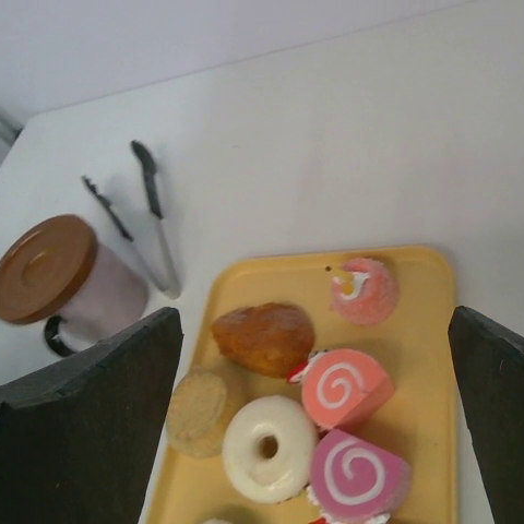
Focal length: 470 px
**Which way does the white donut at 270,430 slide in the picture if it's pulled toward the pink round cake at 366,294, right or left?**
right

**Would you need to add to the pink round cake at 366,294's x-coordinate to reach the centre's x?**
no

